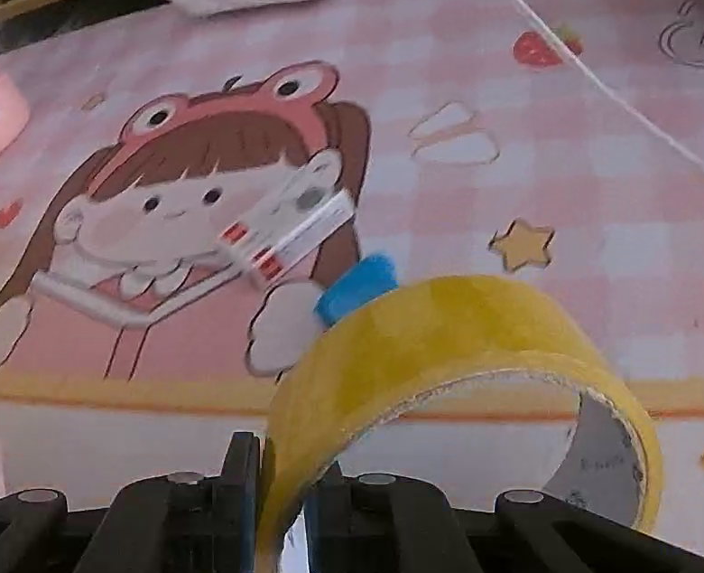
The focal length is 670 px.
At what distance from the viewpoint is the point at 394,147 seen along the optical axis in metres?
0.310

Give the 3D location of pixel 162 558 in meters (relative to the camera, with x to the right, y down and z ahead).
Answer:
(-0.022, 0.032, 0.073)

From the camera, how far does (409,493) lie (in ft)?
0.301

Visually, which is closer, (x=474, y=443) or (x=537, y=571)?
(x=537, y=571)

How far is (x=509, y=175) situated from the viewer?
279 millimetres

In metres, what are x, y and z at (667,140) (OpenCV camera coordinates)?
(0.138, -0.062, 0.265)

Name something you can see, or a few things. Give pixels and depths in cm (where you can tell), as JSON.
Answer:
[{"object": "white cable", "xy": [566, 53]}, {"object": "yellow tape roll", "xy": [443, 375], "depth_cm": 10.3}, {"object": "small white tube", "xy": [290, 230], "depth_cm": 27.2}]

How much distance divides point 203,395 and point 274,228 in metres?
0.074

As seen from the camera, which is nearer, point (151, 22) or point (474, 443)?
point (474, 443)

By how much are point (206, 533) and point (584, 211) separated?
211mm

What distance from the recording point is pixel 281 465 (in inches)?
4.34

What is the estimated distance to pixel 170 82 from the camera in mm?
416

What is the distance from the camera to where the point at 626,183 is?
0.258 meters

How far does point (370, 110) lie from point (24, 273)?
0.203 m

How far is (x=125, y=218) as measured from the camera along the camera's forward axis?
0.336 metres

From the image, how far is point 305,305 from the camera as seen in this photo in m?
0.266

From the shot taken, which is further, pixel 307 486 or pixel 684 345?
pixel 684 345

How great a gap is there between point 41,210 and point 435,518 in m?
0.352
